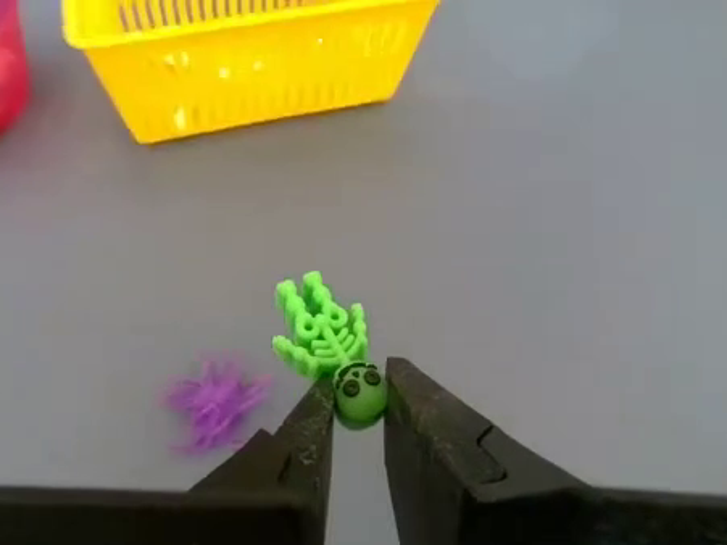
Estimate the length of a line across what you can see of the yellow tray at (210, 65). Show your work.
Physical size ≈ 13.2 cm
Edge pixels: (95, 71), (403, 71)
Size in the image = 403 - 95 = 308 px
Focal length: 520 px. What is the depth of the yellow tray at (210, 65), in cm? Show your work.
Depth = focal length * physical size / size in the image = 520 * 13.2 / 308 = 22.3 cm
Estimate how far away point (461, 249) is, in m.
0.202
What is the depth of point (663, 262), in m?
0.199
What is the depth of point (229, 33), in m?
0.196
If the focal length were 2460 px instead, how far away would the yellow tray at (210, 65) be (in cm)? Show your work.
Depth = focal length * physical size / size in the image = 2460 * 13.2 / 308 = 105.4 cm
